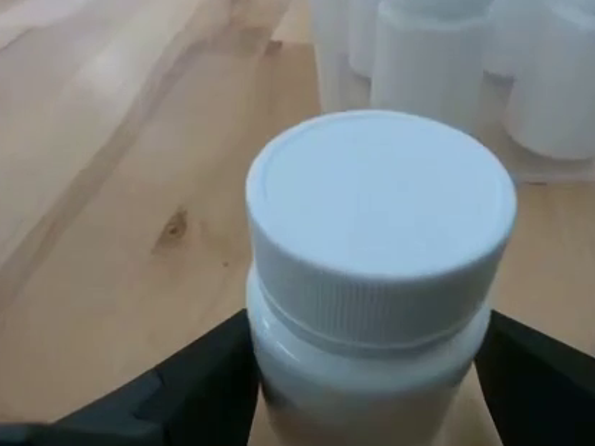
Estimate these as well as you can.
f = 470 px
How far is the white pill bottle at pixel 373,273 from my fingertips?
(A) 55 mm
(B) 113 mm
(C) 231 mm
A
